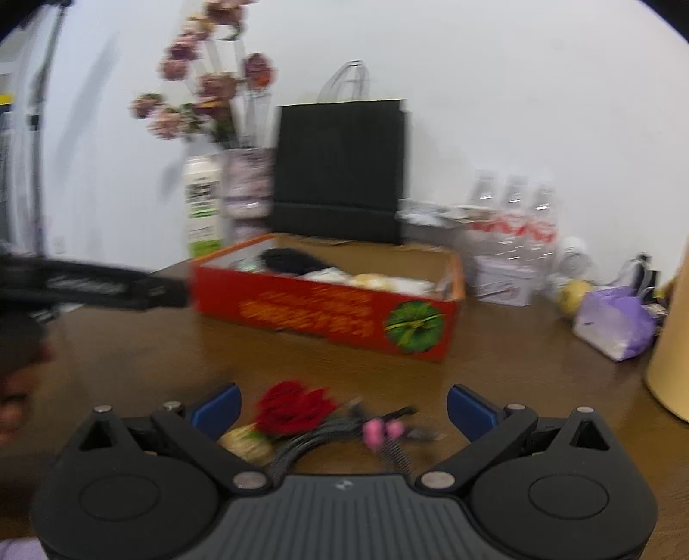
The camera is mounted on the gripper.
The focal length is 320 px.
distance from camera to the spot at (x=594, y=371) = 0.301 metres
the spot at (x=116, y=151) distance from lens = 0.794 metres
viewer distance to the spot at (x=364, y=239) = 0.558 metres
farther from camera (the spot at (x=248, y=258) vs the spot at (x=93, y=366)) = The spot at (x=248, y=258)
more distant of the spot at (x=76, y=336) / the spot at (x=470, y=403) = The spot at (x=76, y=336)
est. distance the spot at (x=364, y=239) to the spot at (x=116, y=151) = 0.959 metres
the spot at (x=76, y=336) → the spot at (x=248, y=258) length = 0.297 metres
